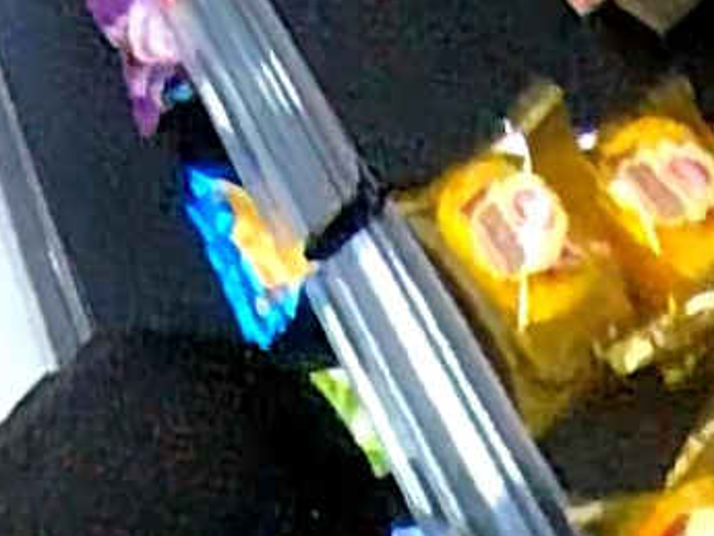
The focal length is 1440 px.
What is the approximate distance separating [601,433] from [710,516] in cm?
6.8

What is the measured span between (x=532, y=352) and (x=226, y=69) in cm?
25.6

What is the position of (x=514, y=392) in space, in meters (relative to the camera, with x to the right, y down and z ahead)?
(0.052, 0.041, 0.475)

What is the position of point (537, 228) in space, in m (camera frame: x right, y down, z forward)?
(0.058, -0.013, 0.468)

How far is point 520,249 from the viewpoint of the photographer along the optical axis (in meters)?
0.468

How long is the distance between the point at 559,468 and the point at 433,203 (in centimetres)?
10.8

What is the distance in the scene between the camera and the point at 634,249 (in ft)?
1.537

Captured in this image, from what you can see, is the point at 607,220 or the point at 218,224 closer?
the point at 607,220

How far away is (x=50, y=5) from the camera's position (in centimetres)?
113.6

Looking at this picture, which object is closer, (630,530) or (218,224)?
(630,530)

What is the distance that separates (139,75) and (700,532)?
0.700 m

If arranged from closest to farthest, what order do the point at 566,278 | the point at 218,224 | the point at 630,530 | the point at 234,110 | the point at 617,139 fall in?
1. the point at 630,530
2. the point at 566,278
3. the point at 617,139
4. the point at 234,110
5. the point at 218,224

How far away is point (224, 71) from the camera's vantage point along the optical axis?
66.8 centimetres

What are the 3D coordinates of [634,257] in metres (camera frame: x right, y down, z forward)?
(0.090, -0.003, 0.469)

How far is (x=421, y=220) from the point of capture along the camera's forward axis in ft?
1.707

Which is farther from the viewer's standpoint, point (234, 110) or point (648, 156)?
point (234, 110)

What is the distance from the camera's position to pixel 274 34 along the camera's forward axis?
62.7 cm

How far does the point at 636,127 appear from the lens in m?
0.521

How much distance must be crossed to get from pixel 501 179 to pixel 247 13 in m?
0.200

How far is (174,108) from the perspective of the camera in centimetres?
101.9

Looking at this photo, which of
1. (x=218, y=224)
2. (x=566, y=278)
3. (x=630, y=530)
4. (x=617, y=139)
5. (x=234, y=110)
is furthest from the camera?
(x=218, y=224)

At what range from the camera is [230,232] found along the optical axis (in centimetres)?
95.2

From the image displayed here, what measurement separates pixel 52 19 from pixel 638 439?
2.578ft
